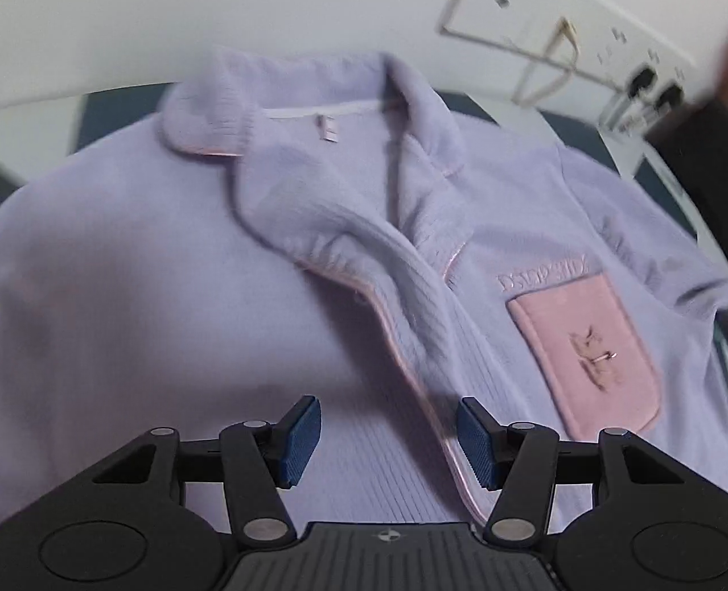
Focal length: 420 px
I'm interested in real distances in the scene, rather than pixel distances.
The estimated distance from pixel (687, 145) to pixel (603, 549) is 0.611 meters.
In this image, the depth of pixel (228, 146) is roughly 0.220 meters.
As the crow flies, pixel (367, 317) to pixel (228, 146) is 0.124 meters.
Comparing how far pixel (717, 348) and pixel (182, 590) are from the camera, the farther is pixel (717, 348).
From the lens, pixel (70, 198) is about 0.187 meters away.
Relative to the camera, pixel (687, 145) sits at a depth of 0.428 meters.
